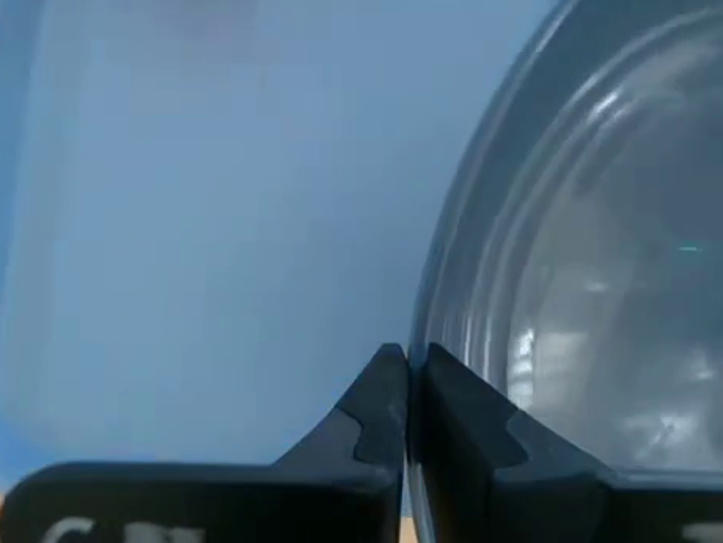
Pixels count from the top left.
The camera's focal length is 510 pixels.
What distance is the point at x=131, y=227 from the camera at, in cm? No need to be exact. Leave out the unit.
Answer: 28
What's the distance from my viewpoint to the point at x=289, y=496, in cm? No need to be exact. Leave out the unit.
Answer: 4
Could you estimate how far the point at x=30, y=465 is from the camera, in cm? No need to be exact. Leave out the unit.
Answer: 26
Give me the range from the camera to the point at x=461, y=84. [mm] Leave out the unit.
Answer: 320
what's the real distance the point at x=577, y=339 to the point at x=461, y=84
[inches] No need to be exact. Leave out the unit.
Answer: 9
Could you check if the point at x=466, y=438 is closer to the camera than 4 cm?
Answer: No
